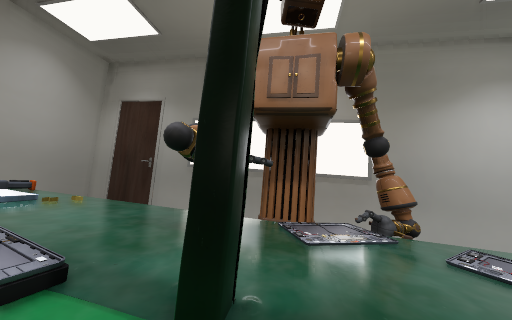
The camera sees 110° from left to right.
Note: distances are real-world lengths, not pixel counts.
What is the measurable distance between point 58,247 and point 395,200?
0.971m

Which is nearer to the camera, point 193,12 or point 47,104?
point 193,12

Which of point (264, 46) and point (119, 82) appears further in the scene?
point (119, 82)

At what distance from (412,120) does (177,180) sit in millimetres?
3153

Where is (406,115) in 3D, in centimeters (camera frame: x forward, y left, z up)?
(216.0, -178.9, 52.9)

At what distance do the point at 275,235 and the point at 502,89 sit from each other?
3.198 m

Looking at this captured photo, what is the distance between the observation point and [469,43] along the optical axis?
2.105 m

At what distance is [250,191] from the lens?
2.449m

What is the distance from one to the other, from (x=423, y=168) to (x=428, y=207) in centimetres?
43.4

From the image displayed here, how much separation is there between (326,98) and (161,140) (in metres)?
2.772

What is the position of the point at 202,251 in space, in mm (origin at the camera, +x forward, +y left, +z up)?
(186, 55, -94)

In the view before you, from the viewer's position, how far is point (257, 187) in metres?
2.435

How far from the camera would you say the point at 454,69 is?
210.8 cm

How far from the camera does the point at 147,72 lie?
9.913 ft

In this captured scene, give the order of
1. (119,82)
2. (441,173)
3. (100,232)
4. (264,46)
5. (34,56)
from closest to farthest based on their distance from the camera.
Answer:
(100,232) → (264,46) → (441,173) → (34,56) → (119,82)

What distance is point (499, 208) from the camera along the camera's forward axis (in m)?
1.889

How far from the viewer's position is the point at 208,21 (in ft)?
7.083

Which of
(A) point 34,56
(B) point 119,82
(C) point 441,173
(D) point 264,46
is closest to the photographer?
(D) point 264,46

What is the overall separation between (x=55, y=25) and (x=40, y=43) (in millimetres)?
313

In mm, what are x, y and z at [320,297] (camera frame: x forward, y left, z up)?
(246, -87, -186)

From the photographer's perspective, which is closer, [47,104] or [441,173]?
[441,173]

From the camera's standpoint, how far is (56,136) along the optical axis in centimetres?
257.7

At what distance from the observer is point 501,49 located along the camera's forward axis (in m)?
2.035
